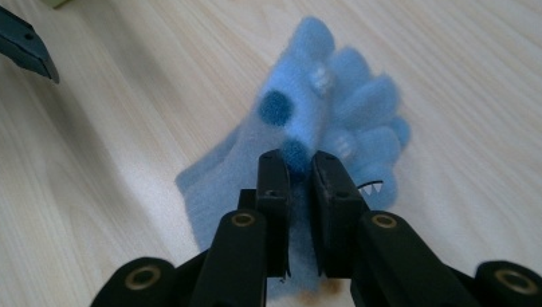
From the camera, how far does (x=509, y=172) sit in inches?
6.32

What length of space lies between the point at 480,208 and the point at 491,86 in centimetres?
7.2

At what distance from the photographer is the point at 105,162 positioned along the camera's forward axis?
0.613ft

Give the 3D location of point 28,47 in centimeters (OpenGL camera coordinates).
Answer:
(-10.3, 4.5, -12.1)

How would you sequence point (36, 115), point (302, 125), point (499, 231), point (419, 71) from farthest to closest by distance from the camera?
point (36, 115)
point (419, 71)
point (499, 231)
point (302, 125)

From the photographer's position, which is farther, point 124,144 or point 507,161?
point 124,144

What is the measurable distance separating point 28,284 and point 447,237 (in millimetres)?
244

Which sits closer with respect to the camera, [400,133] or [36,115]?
[400,133]

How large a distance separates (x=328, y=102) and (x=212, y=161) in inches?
3.81

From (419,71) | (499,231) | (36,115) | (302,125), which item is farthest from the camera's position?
(36,115)

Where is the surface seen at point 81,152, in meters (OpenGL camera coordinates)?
(-0.126, 0.001, -0.191)

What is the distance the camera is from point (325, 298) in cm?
15.4

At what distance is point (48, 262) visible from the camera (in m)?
0.176

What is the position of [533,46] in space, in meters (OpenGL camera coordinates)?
(0.156, 0.064, -0.174)

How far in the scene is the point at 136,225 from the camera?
176 millimetres

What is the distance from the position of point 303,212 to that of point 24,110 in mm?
223

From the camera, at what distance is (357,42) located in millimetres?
187

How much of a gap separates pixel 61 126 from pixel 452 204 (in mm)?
251

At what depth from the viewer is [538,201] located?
0.156m

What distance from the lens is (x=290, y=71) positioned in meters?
0.090

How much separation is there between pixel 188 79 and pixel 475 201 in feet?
0.611

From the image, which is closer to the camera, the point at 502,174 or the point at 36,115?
the point at 502,174

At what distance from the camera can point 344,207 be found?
65 mm
